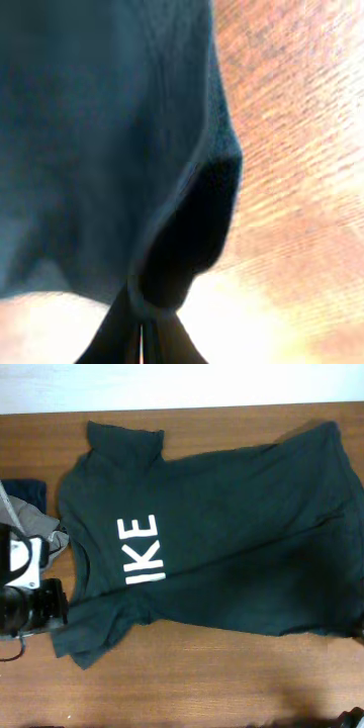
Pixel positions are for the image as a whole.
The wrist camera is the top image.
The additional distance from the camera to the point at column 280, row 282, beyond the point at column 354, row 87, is 0.042 m.
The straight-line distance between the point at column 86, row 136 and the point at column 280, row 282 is 0.098 m.
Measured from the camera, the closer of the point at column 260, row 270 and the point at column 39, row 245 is the point at column 260, row 270.
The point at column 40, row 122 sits 0.125 m from the camera.
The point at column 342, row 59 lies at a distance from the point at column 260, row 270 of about 0.083 m.
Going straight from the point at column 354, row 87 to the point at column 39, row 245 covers 0.152 m.
